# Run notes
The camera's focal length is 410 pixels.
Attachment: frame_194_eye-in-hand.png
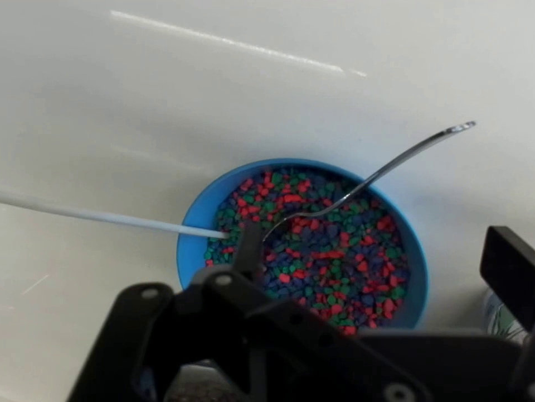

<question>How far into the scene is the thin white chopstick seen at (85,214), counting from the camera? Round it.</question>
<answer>Approx. 15in</answer>
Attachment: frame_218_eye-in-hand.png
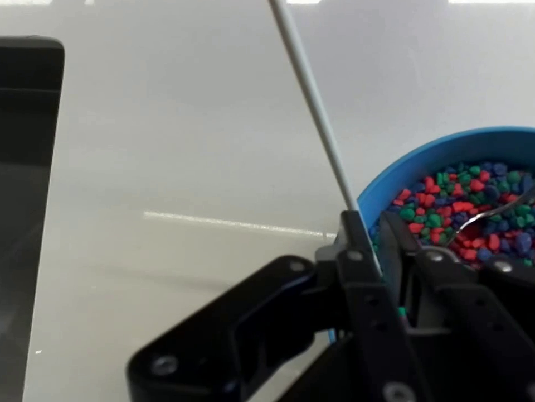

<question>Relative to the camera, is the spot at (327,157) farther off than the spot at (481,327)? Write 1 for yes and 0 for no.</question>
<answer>1</answer>
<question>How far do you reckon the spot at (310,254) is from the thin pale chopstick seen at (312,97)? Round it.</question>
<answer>Approx. 4in</answer>
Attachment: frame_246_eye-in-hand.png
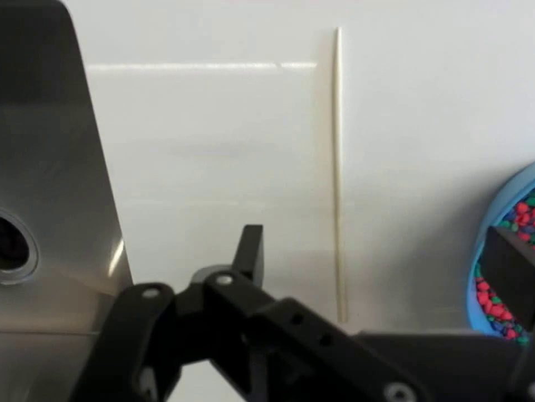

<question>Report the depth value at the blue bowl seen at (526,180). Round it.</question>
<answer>Approx. 8in</answer>
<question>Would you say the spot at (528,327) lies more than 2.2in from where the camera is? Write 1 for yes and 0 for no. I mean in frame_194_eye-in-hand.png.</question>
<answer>1</answer>
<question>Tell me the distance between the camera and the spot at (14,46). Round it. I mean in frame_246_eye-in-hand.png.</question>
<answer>Approx. 17in</answer>
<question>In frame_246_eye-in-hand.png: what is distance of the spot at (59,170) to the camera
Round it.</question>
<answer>Approx. 19in</answer>
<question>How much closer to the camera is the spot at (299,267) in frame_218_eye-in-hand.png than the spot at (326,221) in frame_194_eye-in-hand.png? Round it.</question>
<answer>7in</answer>
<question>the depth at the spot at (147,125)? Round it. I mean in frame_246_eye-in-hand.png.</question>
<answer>Approx. 11in</answer>
